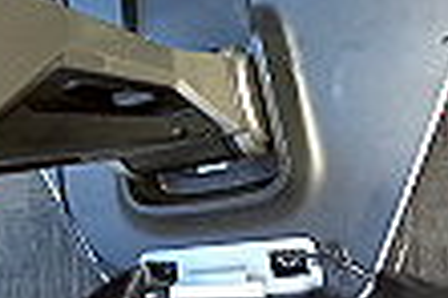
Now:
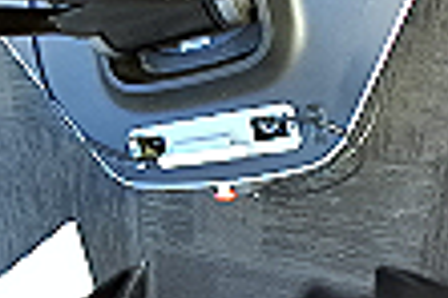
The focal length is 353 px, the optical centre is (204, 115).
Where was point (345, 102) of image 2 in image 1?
[368, 242]
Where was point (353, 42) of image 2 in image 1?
[372, 178]
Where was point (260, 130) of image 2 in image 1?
[279, 264]
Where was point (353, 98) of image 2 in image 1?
[377, 239]
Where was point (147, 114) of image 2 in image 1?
[161, 237]
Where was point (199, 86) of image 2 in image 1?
[216, 212]
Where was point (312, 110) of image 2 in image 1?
[333, 249]
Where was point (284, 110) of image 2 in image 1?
[303, 247]
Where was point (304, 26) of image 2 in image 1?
[321, 159]
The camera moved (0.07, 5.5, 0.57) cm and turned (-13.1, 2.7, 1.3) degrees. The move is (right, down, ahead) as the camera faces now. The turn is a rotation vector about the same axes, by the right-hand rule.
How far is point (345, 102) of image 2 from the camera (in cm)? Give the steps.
Match in image 1: (368, 242)
Lens distortion: small
With the camera's turn undone = (368, 242) rotated by (13.1, -2.7, -1.3) degrees = (342, 152)
Disparity in y = 152 − 102 = 50 px
Pixels from centre = 152 − 115 = 37 px
Depth = (focal length × move down − pixels from centre × move ahead) ÷ disparity = (353 × 5.5 − 37 × 0.57) ÷ 50 = (1941.5 − 21.09) ÷ 50 = 1920.41 ÷ 50 = 38.4 cm
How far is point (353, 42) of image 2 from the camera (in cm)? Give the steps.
Match in image 1: (372, 178)
Lens distortion: small
With the camera's turn undone = (372, 178) rotated by (13.1, -2.7, -1.3) degrees = (350, 93)
Disparity in y = 93 − 42 = 51 px
Pixels from centre = 93 − 115 = -22 px
Depth = (focal length × move down − pixels from centre × move ahead) ÷ disparity = (353 × 5.5 − (-22) × 0.57) ÷ 51 = (1941.5 − (-12.54)) ÷ 51 = 1954.04 ÷ 51 = 38.3 cm
